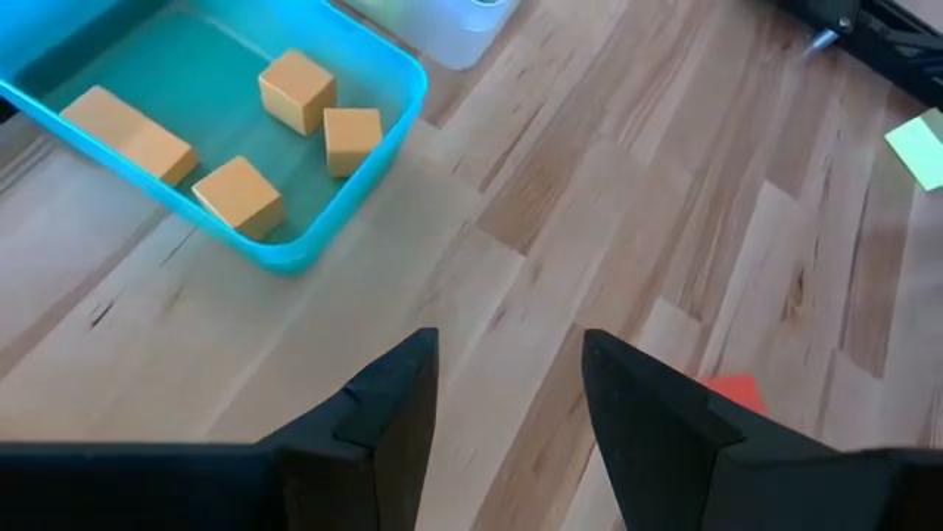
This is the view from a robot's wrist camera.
As seen in the frame, should the orange block seen at x=738, y=388 be carried up or down to reach the teal bin seen at x=179, y=53?
Options: up | down
Answer: up
Someone wants to drag the teal bin seen at x=179, y=53 to the orange block seen at x=738, y=388. Do they drag it right or left in the picture?
Options: right | left
Answer: right
